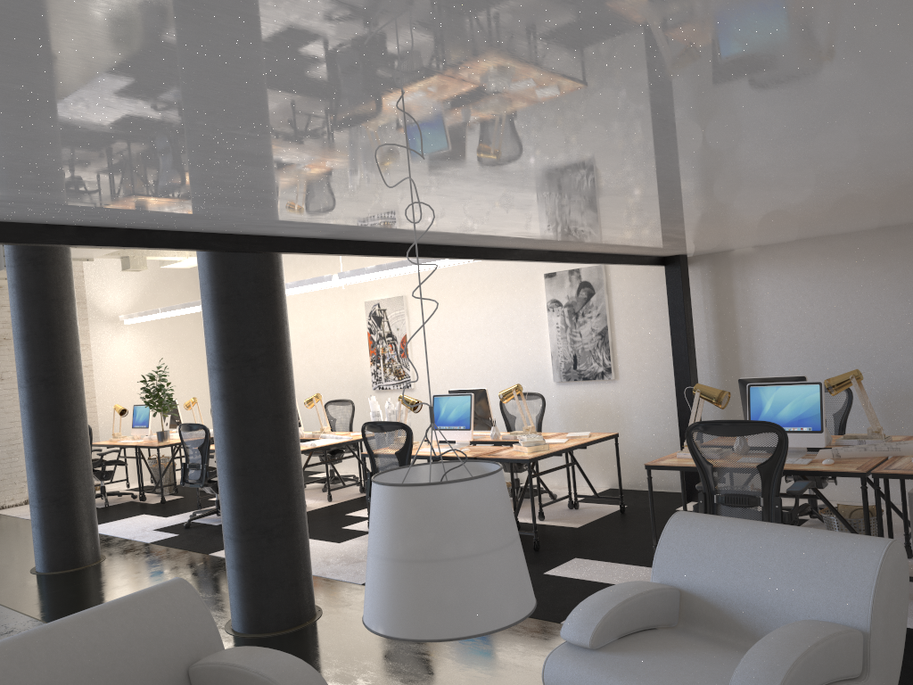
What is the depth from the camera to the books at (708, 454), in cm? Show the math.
Edges: (678, 452), (734, 453)
Actual size across the view: about 38.8 cm
Size in the image = sqrt((734 - 678)^2 + (453 - 452)^2) = 56 px
Focal length: about 790 px
Distance = focal length * actual size / size in the image = 790 * 38.8 / 56 = 547.4 cm
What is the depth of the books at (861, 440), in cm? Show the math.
Edges: (832, 440), (890, 439)
Actual size across the view: about 39.9 cm
Size in the image = sqrt((890 - 832)^2 + (440 - 439)^2) = 58 px
Distance = focal length * actual size / size in the image = 790 * 39.9 / 58 = 543.5 cm
